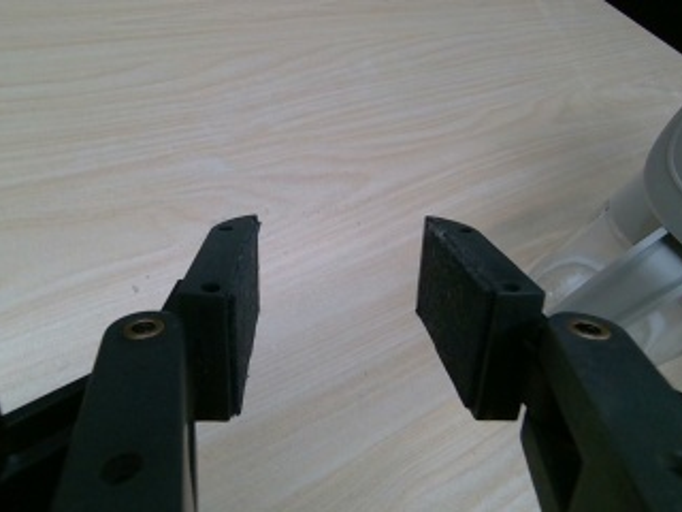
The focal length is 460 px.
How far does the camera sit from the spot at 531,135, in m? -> 0.369 m.
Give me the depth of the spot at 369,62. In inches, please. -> 14.4 in.
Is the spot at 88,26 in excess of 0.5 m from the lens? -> No.
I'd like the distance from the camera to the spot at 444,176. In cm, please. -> 31.0 cm.
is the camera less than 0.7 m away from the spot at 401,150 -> Yes.
